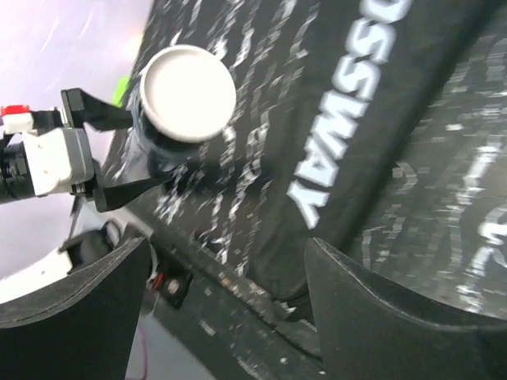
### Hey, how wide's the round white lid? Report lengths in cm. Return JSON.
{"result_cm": 7}

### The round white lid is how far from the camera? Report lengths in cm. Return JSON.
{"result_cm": 25}

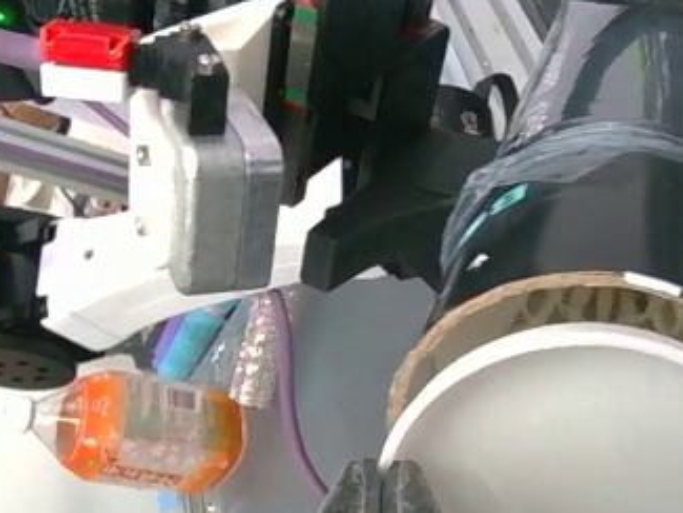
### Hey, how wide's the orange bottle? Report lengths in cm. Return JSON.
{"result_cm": 9}

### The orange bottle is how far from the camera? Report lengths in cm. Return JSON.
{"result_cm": 77}

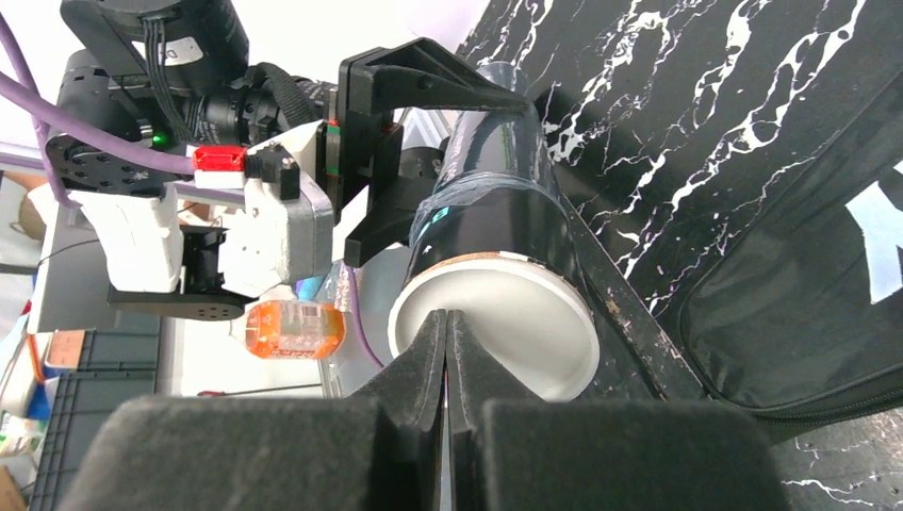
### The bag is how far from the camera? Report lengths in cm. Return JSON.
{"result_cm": 26}

